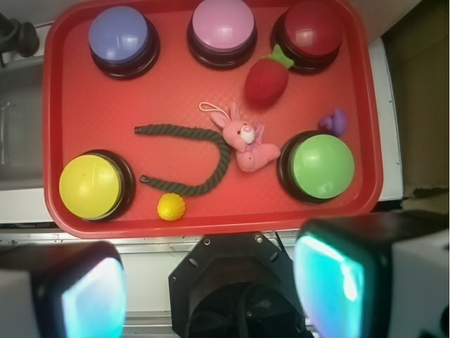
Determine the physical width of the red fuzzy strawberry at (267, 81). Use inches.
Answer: 1.7in
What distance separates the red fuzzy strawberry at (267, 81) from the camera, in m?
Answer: 0.244m
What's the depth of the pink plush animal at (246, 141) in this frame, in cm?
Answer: 25.1cm
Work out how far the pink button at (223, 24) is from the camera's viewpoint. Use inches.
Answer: 9.9in
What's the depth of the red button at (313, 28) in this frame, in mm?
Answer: 253mm
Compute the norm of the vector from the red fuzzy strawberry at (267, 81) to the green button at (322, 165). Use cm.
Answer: 10.8cm
